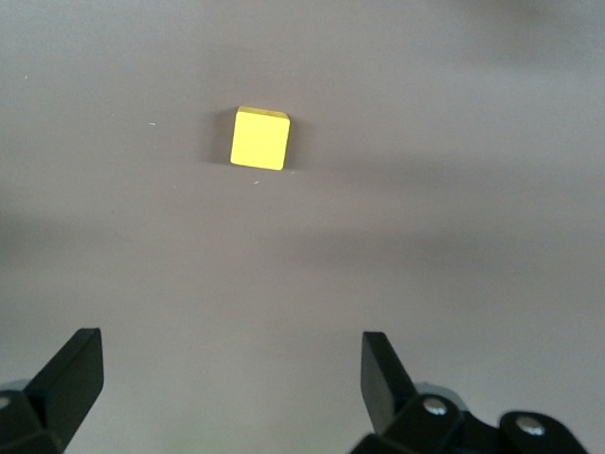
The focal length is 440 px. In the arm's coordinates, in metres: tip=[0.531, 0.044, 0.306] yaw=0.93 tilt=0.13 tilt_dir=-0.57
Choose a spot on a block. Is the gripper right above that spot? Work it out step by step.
Block: at (260, 138)
Going straight down, the gripper lands at: (249, 168)
Gap right in the picture ≈ 0.013 m
Gap up in the picture ≈ 0.038 m
Picture right, in the arm's axes = (cos(yaw), sin(yaw)) = (cos(0.93), sin(0.93)) = (0.598, 0.802)
Picture up, in the arm's axes = (-sin(yaw), cos(yaw)) = (-0.802, 0.598)
Move = gap right × picture right + gap up × picture up = 0.013 × (0.598, 0.802) + 0.038 × (-0.802, 0.598) = (-0.023, 0.033) m
Goal = tip + move = (0.531, 0.044) + (-0.023, 0.033) = (0.508, 0.077) m
Length of the move = √((-0.023)² + 0.033²) = 0.040 m
Lined up (within 0.02 m)? 0.040 ≥ 0.02, so no
